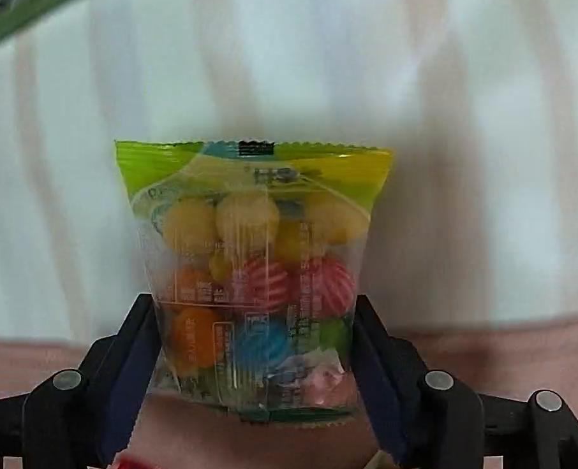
Camera-to-point (12, 384) range? A rough figure will do. Write numbers in words.
sixteen centimetres
I want to know how far point (420, 412) is from the camera. A rough figure will do. Write numbers in words.
seven centimetres
Between point (575, 102) and point (62, 148), what's closest to the camera?
point (575, 102)
Give me the range from the camera to point (301, 404). A rough figure will do. Write numbers in words.
eleven centimetres
